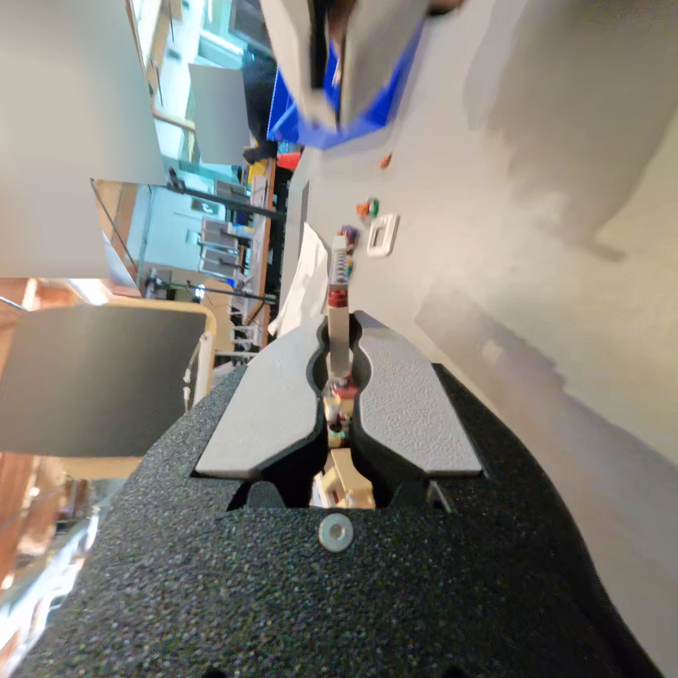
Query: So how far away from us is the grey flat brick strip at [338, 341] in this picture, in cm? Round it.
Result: It's about 12 cm away.
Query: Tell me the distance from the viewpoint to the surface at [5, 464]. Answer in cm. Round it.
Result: That's 388 cm.
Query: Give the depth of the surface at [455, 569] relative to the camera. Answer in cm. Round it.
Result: Its depth is about 5 cm.
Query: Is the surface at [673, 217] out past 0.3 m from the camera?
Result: No
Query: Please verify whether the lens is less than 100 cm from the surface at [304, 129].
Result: Yes
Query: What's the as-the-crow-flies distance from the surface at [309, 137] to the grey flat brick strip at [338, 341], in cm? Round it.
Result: They're about 48 cm apart.
